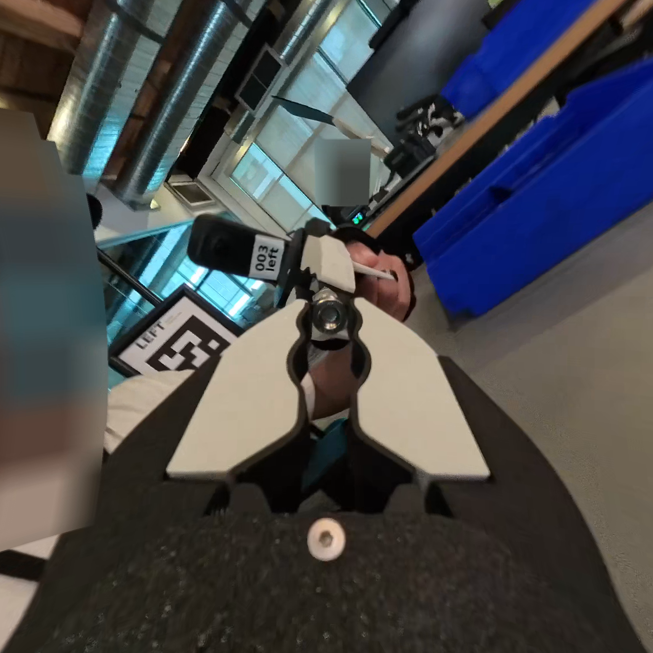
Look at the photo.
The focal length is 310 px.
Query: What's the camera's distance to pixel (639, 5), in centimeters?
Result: 57.3cm.
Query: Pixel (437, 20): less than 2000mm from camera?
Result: No.
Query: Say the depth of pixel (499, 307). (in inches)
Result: 15.0in.
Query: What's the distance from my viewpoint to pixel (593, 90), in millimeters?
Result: 381mm.
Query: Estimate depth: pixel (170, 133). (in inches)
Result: 121.0in.
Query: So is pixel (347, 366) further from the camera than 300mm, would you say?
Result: Yes.
